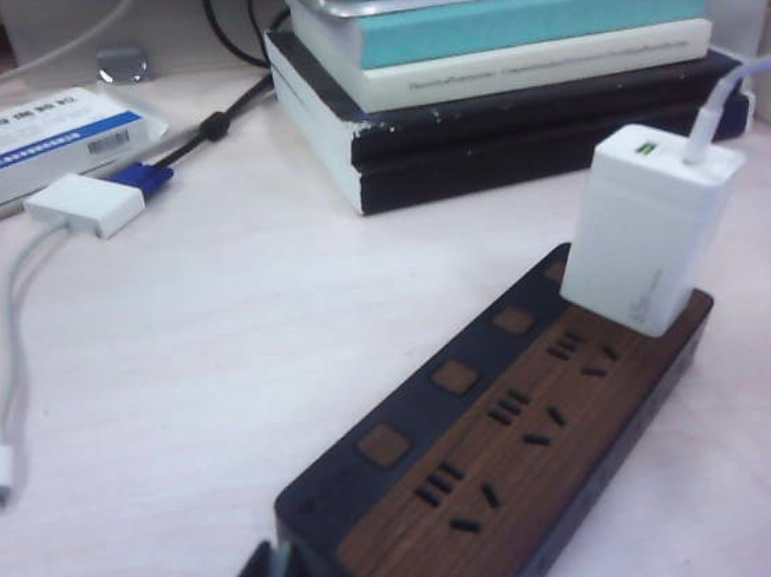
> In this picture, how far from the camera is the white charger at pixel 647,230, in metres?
about 0.228 metres
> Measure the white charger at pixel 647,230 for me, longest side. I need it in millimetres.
about 74 millimetres
